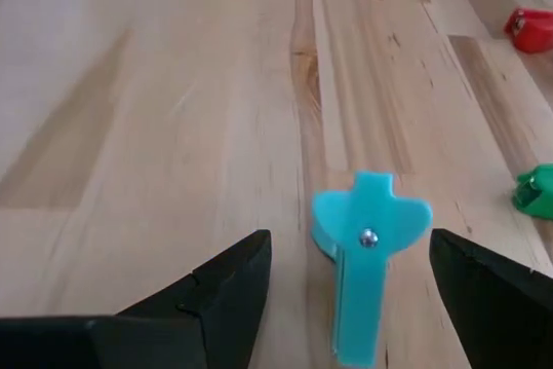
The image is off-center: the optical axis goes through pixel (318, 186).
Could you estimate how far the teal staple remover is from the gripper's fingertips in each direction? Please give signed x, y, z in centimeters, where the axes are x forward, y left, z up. (-1.8, 0.0, -0.1)
